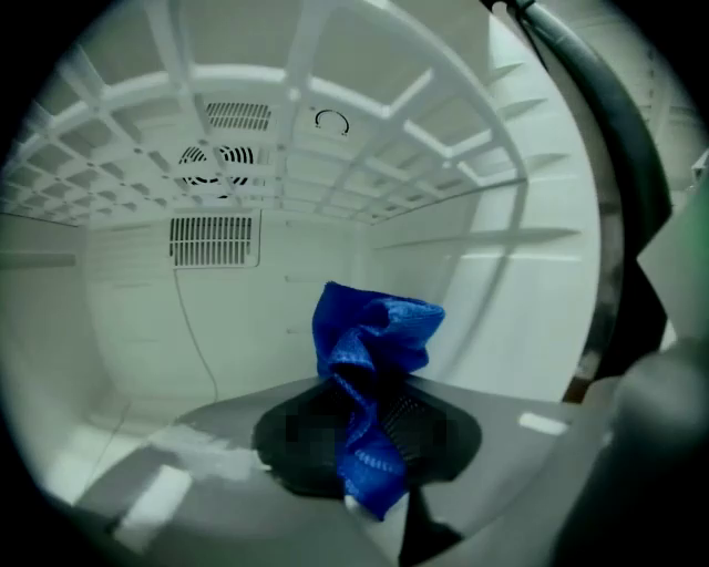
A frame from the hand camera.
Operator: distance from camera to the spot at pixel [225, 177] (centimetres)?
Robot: 7 cm
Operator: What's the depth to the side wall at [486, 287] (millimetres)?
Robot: 79 mm
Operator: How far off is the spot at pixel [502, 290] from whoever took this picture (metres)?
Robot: 0.07 m
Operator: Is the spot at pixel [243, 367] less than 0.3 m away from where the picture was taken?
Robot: yes
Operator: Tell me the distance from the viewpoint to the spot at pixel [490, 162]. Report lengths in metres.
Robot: 0.07 m
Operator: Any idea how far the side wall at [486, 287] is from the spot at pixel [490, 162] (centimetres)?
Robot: 7 cm
